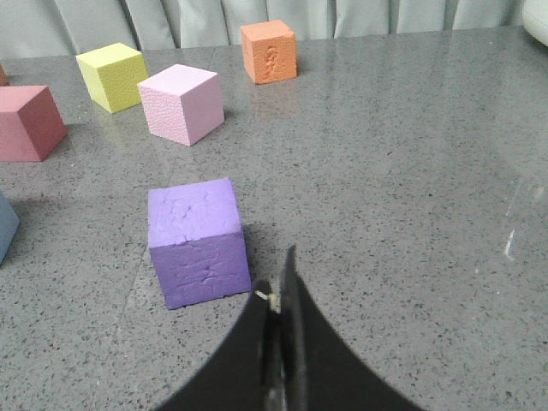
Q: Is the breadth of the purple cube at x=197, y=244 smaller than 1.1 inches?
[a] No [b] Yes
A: a
